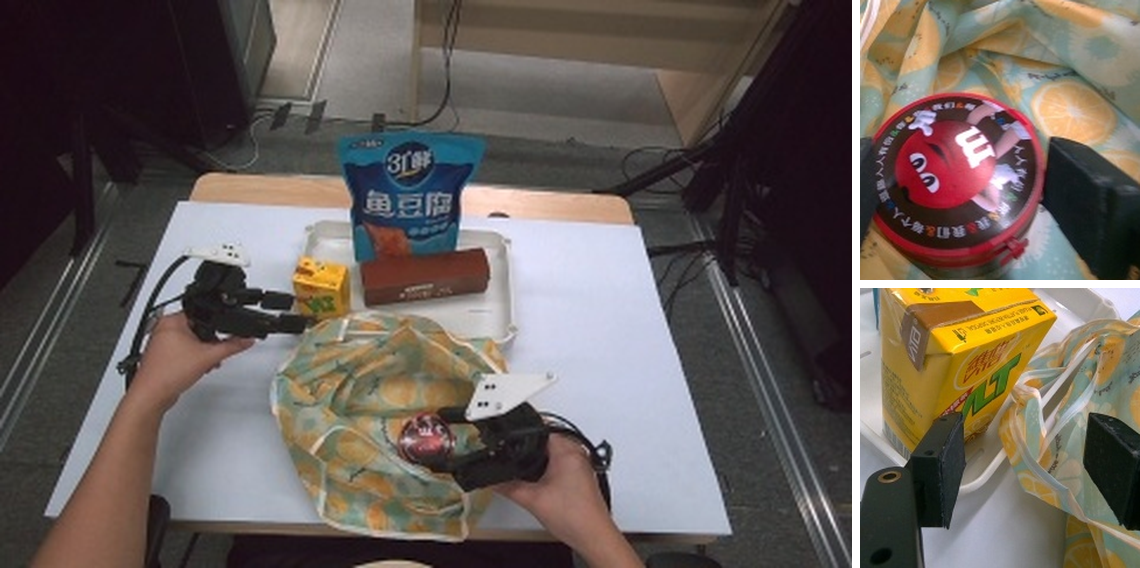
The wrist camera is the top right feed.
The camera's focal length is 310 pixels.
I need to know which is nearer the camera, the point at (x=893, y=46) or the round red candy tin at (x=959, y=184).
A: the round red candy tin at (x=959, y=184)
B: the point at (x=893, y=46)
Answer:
A
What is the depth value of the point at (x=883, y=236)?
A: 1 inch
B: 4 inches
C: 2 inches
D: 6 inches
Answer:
B
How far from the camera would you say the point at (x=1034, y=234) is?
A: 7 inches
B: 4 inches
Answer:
A
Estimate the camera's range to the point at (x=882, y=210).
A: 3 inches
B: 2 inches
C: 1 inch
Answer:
A
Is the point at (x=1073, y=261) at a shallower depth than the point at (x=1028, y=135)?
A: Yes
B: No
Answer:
B
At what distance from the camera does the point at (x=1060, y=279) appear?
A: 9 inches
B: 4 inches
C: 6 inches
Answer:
C
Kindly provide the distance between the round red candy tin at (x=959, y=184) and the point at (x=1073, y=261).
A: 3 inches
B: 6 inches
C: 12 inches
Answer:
A
